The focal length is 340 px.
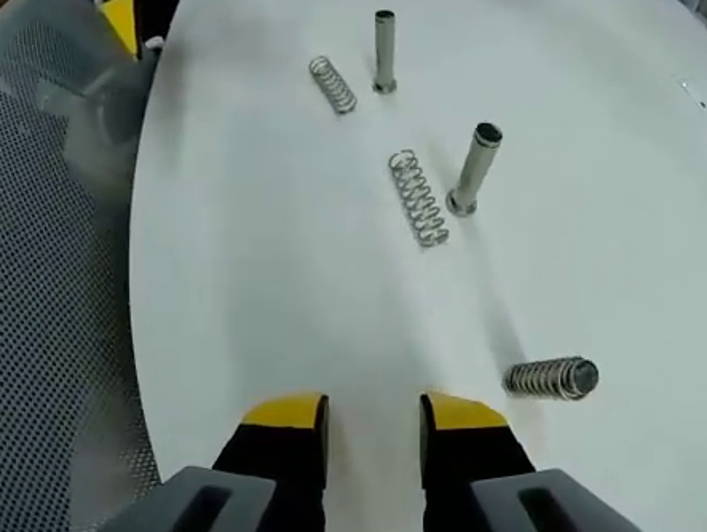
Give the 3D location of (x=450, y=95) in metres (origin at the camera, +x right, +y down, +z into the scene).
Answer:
(0.064, -0.113, 0.199)

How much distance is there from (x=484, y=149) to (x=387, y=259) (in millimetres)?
69

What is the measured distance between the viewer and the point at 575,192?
169 millimetres

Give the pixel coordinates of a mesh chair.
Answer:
(13, 273)

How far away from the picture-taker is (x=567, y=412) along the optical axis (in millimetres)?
129

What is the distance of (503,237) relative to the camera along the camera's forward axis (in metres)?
0.162

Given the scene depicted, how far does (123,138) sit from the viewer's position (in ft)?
0.742

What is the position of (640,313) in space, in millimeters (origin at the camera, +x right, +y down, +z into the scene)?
(163, 30, 141)

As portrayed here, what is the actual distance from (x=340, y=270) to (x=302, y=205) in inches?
1.67

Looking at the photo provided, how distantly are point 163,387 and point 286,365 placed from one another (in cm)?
6.9

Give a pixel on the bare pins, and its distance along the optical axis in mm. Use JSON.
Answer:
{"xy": [474, 166], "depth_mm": 133}

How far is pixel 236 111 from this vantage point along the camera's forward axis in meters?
0.206

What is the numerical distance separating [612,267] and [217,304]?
21.5cm

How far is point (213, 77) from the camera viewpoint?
8.80 inches

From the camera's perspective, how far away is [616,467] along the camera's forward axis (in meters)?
0.114

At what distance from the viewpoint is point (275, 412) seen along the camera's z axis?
94 millimetres

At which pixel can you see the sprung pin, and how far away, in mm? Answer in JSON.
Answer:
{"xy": [551, 376], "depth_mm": 101}

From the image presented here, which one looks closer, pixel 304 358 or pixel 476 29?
pixel 304 358

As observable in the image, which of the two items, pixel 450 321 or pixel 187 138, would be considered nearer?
pixel 450 321

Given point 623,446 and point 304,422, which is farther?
point 623,446
